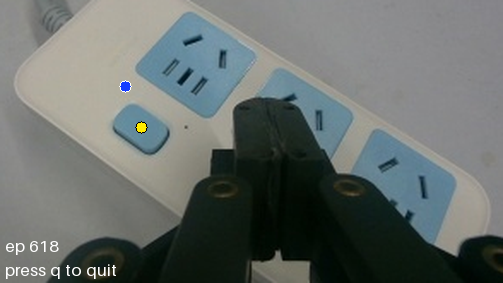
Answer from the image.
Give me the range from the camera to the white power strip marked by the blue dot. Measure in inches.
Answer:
approximately 5.2 inches
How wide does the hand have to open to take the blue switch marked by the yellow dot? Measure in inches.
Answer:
approximately 0.5 inches
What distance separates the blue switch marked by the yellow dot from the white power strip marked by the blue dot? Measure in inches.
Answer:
approximately 0.7 inches
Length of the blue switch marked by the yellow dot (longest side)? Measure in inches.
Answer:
approximately 0.7 inches
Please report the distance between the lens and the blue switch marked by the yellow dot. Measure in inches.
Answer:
approximately 4.9 inches
